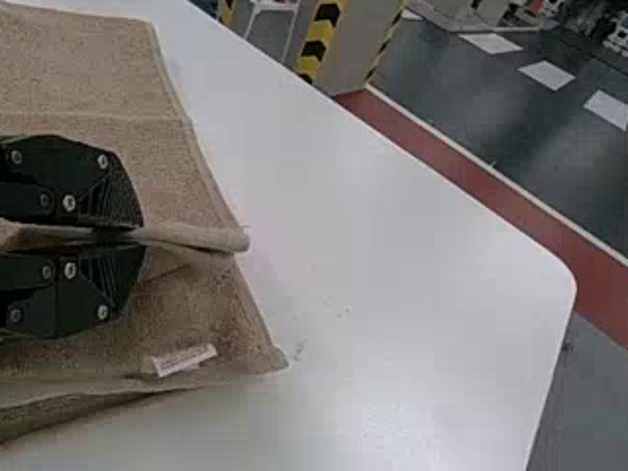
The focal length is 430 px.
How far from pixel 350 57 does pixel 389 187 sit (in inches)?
92.78

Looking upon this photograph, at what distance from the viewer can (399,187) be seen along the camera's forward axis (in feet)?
1.45

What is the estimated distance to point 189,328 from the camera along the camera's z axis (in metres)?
0.23

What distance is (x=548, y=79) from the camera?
596.6cm

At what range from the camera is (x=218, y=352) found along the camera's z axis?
0.737 feet

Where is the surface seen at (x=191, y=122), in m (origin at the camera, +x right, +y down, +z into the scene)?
(-0.104, -0.095, 0.352)

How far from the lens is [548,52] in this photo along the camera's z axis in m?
8.00

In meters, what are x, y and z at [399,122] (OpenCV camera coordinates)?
(0.555, -0.743, 2.838)

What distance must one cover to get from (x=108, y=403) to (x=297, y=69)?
236.9 cm

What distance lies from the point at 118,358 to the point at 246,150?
232 millimetres

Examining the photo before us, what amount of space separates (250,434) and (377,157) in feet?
1.10

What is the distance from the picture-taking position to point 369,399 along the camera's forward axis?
249 millimetres

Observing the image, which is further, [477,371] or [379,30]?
[379,30]

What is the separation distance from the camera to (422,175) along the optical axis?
0.48m

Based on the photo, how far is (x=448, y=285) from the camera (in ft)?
1.17

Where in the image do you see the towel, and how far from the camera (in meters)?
(85, 63), 0.359 meters

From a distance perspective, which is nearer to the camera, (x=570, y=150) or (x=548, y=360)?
(x=548, y=360)
